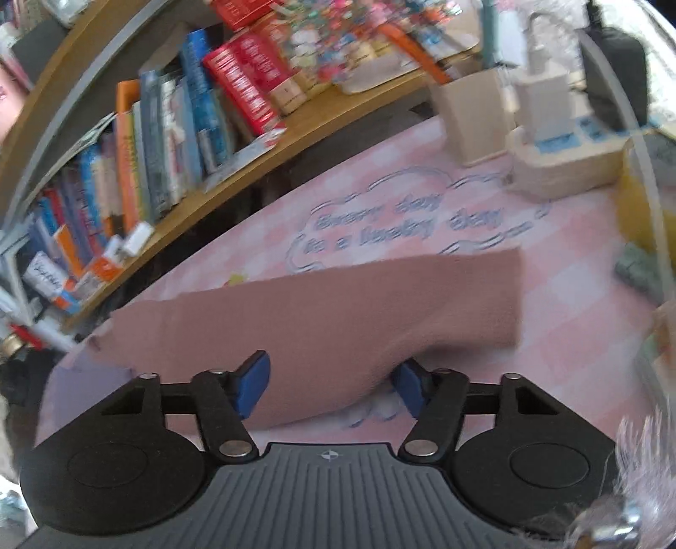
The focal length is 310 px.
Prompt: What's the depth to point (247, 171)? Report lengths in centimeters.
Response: 34.7 centimeters

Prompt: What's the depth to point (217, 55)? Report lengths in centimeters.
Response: 29.0 centimeters

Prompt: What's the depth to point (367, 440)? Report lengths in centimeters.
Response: 14.9 centimeters

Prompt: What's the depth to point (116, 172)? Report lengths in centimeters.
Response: 39.6 centimeters

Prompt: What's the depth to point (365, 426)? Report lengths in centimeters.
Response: 15.4 centimeters

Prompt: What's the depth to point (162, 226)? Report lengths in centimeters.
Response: 42.8 centimeters

